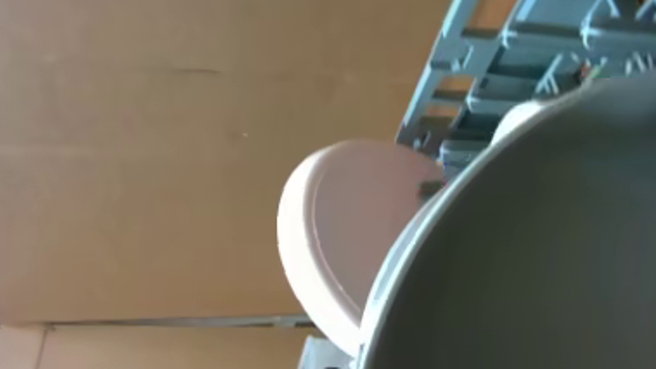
### Find the distance between the cardboard wall seen at (68,92) and the camera. Measure in centimetres. Return JSON.
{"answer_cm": 63.1}

### Measure the cardboard wall seen at (68,92) to the point at (21,342), straight line. Measure in centimetres. Return JSON.
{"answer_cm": 93.6}

### distance from camera to the point at (302,61)? Measure in centimetres. Return JSON.
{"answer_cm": 60.3}

### Who is nearer to the camera, the point at (514,80) or the point at (21,342)? Return JSON.
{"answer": "point at (514,80)"}

### Depth reading at the point at (47,186)? Measure in centimetres. Return JSON.
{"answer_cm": 78.4}

### Say whether the point at (530,342) is located less than 9 centimeters from the camera that shot this. Return JSON.
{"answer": false}

### How far into the scene is the point at (21,338), counting from the camera? Measure in centimetres. Return JSON.
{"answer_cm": 132.8}

### What's the distance from my viewpoint to the point at (509,198)? Measure in centimetres. Return JSON.
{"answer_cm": 12.4}

